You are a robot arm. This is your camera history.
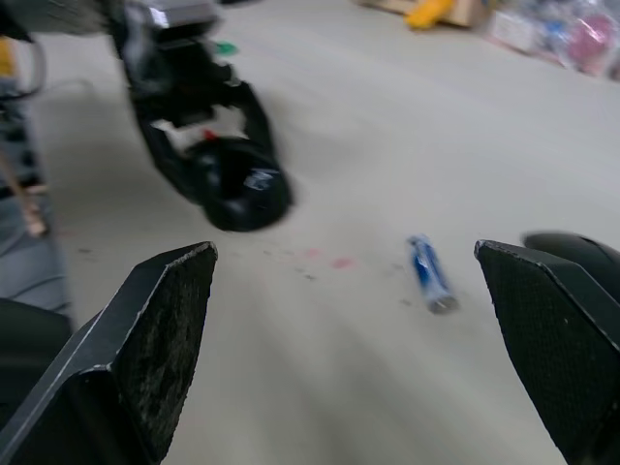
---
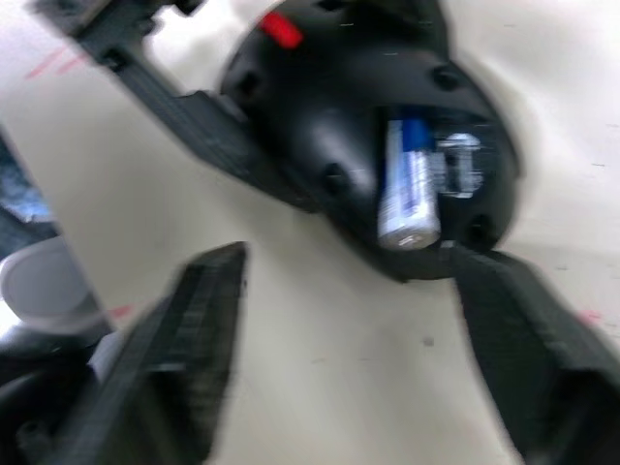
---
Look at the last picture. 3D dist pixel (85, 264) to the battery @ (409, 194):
12 cm
